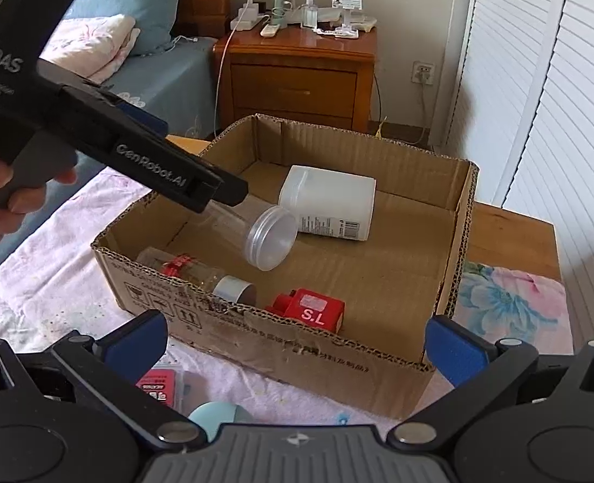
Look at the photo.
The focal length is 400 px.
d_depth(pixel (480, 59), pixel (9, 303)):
29.0 in
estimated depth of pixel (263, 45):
41.3 in
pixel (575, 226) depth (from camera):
18.8 in
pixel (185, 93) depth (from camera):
39.6 in
